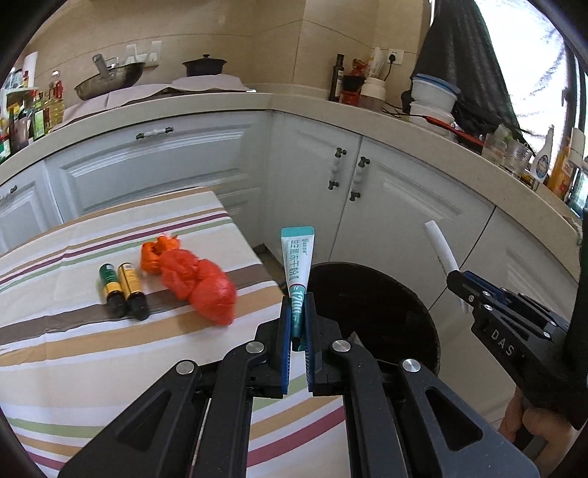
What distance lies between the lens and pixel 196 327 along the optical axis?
0.606 ft

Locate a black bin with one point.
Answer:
(371, 305)

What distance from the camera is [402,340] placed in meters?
0.358

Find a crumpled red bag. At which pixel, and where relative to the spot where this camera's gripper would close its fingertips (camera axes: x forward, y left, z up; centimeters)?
(200, 283), offset (4.7, 8.2, 0.4)

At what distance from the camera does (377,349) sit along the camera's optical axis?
1.323 ft

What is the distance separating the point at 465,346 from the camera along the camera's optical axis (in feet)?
1.267

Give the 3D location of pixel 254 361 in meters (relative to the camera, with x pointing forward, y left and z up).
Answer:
(0.070, 0.015, -0.040)

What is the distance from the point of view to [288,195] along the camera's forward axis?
793 mm

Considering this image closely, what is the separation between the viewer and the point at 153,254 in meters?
0.205

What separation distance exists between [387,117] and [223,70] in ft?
3.386

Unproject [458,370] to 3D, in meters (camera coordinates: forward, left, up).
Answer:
(0.404, -0.415, -0.317)

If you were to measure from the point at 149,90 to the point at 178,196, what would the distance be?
0.462 m

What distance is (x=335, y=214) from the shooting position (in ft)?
2.087

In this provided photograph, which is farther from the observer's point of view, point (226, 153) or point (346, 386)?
point (226, 153)

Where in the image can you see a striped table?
(74, 353)

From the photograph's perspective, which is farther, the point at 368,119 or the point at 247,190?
the point at 247,190

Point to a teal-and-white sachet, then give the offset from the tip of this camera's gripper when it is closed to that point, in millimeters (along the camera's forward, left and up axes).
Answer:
(298, 265), offset (11, -1, 23)

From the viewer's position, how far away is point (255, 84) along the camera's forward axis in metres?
0.893

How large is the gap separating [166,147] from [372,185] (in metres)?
0.605

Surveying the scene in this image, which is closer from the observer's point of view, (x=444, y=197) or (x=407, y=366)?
(x=407, y=366)

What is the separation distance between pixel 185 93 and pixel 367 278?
70.9 cm
